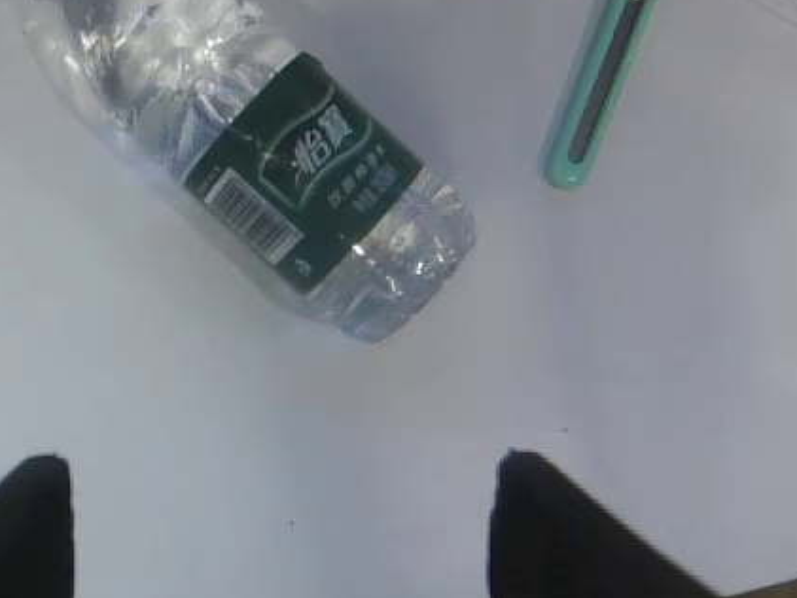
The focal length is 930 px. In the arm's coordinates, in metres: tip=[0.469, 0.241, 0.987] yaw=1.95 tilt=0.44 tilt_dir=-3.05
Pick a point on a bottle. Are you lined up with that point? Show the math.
Bottle: pixel (175, 69)
Going straight down, the gripper lands at: (195, 393)
Offset right in the picture ~ -0.011 m
Offset up in the picture ~ 0.103 m
Picture right, in the arm's axes = (cos(yaw), sin(yaw)) = (cos(1.95), sin(1.95)) = (-0.370, 0.929)
Picture up, in the arm's axes = (-sin(yaw), cos(yaw)) = (-0.929, -0.370)
Move = offset right * picture right + offset up * picture up = -0.011 * (-0.370, 0.929) + 0.103 * (-0.929, -0.370) = (-0.092, -0.048) m
New position = tip + move = (0.469, 0.241) + (-0.092, -0.048) = (0.377, 0.193) m
Length of the move = sqrt((-0.092)**2 + (-0.048)**2) = 0.104 m
Lined up (within 0.02 m)? 0.104 >= 0.02, so no
